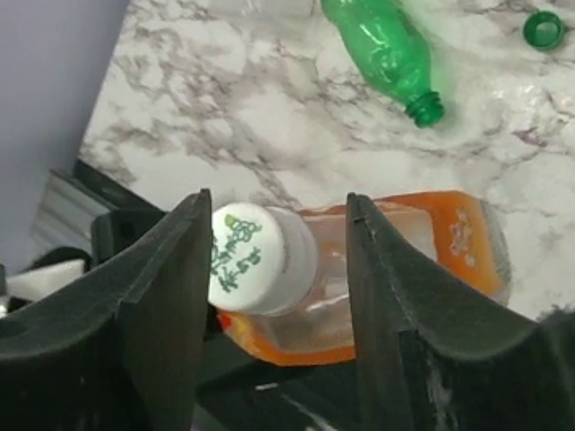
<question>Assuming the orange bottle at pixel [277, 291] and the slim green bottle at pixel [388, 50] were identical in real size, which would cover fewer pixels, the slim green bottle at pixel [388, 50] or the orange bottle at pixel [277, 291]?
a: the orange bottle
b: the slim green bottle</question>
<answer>b</answer>
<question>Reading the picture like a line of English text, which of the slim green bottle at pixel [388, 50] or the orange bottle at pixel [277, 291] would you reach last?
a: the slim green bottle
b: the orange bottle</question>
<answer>a</answer>
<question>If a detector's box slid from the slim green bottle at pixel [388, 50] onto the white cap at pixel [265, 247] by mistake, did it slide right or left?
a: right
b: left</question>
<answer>b</answer>
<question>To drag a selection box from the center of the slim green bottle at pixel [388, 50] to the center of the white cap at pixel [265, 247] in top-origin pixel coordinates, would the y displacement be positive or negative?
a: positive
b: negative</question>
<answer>a</answer>
